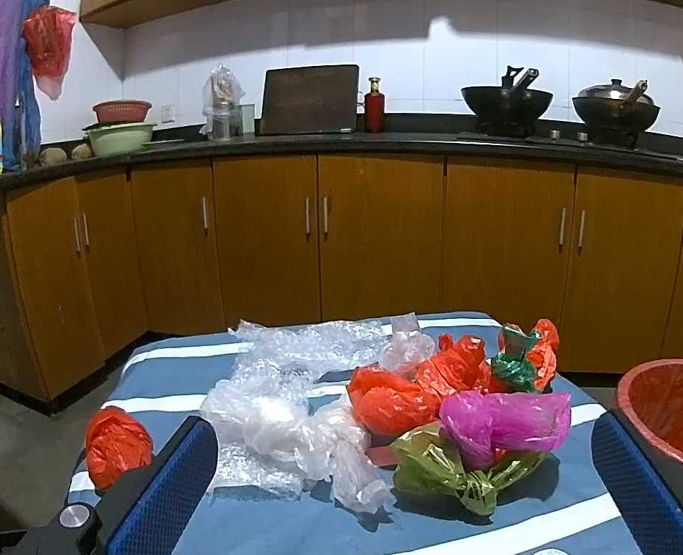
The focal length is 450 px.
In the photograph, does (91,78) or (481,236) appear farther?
(91,78)

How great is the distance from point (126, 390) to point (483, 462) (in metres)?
0.424

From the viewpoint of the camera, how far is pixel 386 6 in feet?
5.362

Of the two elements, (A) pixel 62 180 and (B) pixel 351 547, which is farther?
(A) pixel 62 180

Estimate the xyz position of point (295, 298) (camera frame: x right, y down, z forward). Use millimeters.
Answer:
(-151, 66, 1479)

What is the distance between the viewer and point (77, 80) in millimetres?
1760

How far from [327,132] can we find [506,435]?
1.636 meters

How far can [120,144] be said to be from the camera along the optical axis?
1810 mm

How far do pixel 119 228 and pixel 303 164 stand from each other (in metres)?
0.742

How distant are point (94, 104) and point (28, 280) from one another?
1193 mm

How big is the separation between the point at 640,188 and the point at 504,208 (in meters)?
0.420

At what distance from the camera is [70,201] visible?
127.6 centimetres

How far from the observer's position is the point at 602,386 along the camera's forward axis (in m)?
1.295

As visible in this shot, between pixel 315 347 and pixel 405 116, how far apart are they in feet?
4.768

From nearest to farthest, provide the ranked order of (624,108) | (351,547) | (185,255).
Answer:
(351,547), (624,108), (185,255)

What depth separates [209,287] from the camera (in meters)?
1.565

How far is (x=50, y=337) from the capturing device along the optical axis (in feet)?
4.071

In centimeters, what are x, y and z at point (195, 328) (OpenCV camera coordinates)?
(-55.6, 18.6, 164.1)

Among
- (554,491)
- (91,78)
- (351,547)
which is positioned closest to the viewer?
(351,547)

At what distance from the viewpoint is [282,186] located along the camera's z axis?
1381 mm

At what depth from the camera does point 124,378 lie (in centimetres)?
53.7

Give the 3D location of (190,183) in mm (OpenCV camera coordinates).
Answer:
(-523, -319, 1472)

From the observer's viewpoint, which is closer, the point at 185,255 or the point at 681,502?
the point at 681,502
